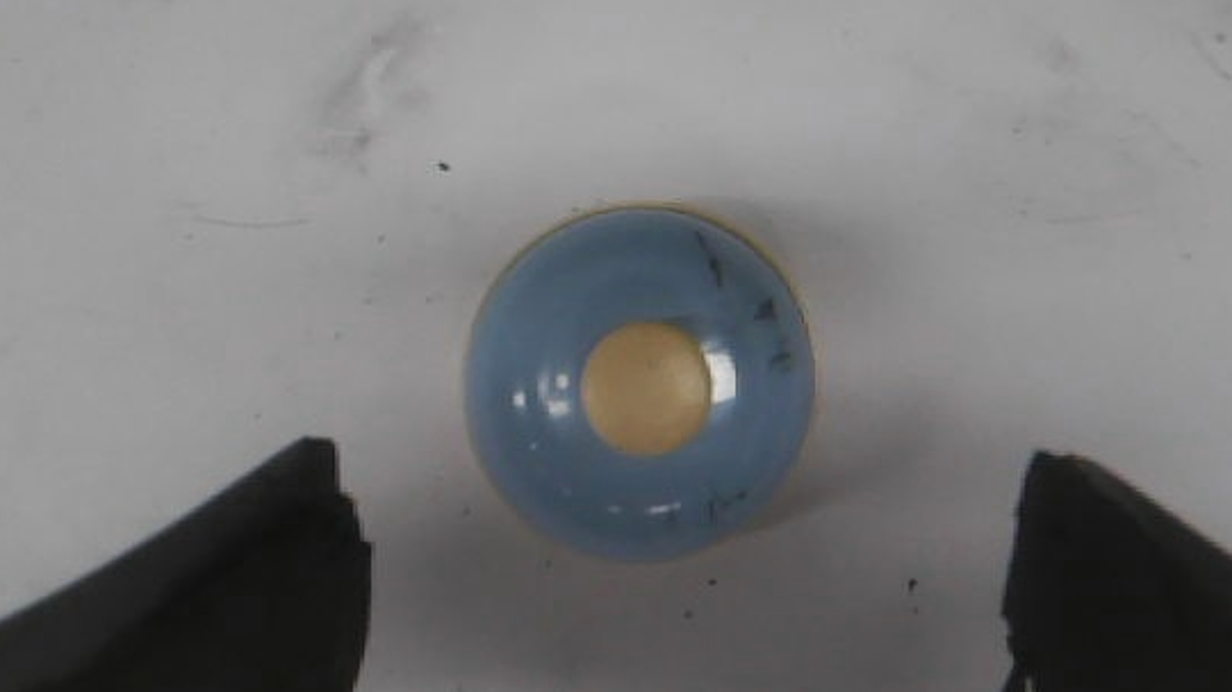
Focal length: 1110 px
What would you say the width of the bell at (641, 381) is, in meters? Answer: The estimated width of the bell at (641, 381) is 0.057 meters.
